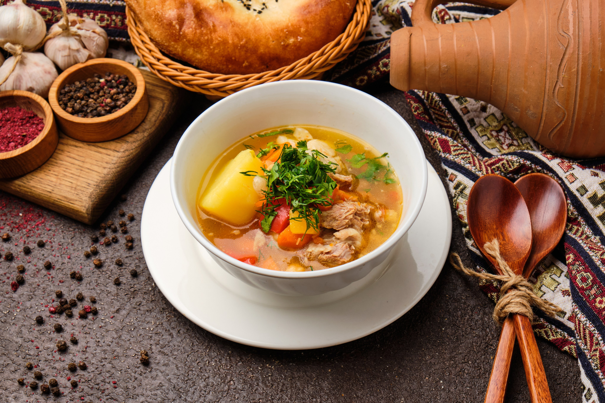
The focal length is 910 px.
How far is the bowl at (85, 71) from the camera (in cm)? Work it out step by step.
Endpoints: (48, 100), (148, 100)
Real size ≈ 7.0 cm
Size in pixels = 148 - 48 = 100 px
Distance from the camera = focal length · real size / size in pixels = 910 · 7.0 / 100 = 63.7 cm
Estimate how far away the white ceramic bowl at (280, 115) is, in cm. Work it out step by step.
Endpoints: (171, 188), (426, 188)
Real size ≈ 16.0 cm
Size in pixels = 426 - 171 = 255 px
Distance from the camera = focal length · real size / size in pixels = 910 · 16.0 / 255 = 57.1 cm
